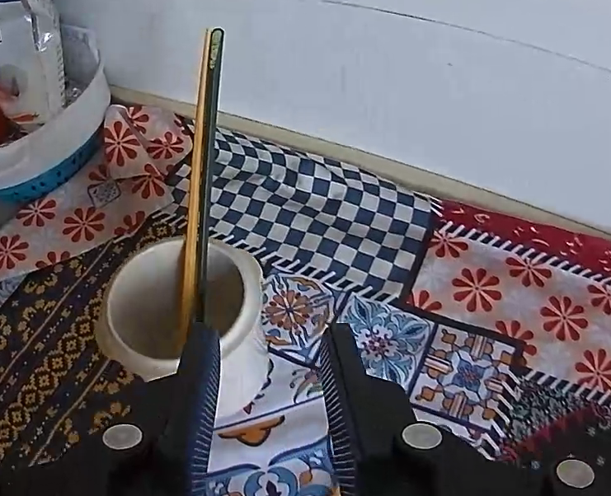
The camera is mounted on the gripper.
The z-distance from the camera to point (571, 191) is 13.1 in.
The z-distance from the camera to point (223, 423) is 12.6 in.
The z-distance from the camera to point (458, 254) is 15.4 in.
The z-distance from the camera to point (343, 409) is 3.7 in.
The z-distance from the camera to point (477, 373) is 13.0 in.
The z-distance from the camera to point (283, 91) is 15.6 in.
